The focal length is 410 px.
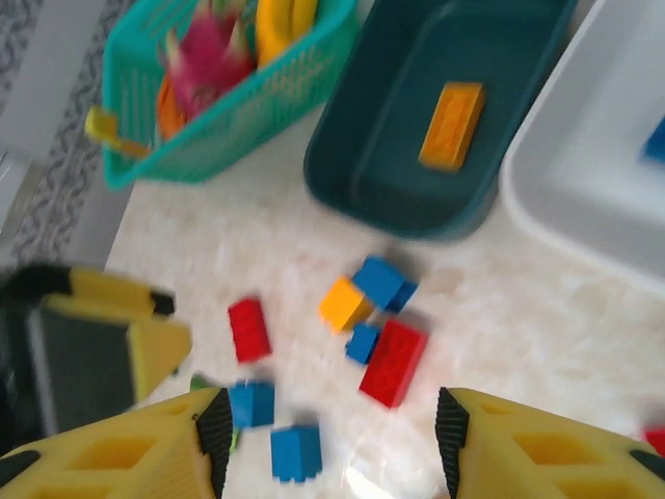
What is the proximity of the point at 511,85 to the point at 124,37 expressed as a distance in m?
0.501

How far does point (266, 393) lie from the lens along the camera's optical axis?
0.395 meters

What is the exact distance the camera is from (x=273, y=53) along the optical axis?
43.1cm

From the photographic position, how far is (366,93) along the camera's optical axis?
38.2 centimetres

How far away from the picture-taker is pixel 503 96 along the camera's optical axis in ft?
1.121

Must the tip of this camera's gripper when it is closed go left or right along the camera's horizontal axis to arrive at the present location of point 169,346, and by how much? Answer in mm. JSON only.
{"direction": "left", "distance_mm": 76}

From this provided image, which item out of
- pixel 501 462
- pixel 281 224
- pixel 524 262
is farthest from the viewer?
pixel 281 224

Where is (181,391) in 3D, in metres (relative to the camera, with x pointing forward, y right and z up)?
(0.477, -0.178, -0.161)

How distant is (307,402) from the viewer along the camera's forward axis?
383mm

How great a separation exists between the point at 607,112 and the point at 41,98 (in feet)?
2.201

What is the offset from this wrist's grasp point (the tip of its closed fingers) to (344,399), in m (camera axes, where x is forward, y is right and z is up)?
(0.270, 0.010, -0.095)

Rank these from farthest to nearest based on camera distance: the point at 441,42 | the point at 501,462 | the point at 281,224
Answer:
1. the point at 281,224
2. the point at 441,42
3. the point at 501,462

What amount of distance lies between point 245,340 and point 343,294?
5.06 inches

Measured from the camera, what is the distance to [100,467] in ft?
0.222

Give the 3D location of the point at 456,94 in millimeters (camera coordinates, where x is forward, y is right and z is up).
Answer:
(340, 104, 133)

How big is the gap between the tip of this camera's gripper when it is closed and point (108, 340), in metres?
0.118

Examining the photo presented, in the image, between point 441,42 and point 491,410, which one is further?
point 441,42

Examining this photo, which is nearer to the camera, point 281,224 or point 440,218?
point 440,218

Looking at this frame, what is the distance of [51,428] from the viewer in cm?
15.7

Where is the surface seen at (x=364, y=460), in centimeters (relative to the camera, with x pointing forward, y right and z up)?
(34.2, 2.6, -17.3)

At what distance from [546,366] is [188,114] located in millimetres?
430

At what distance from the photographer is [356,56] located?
359 mm

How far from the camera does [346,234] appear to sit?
1.314 ft

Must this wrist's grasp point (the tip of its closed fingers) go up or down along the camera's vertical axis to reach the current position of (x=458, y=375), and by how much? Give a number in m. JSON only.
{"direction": "down", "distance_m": 0.059}

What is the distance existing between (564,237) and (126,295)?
0.266 m

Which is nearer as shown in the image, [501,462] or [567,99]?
[501,462]

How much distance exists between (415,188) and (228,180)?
0.837 ft
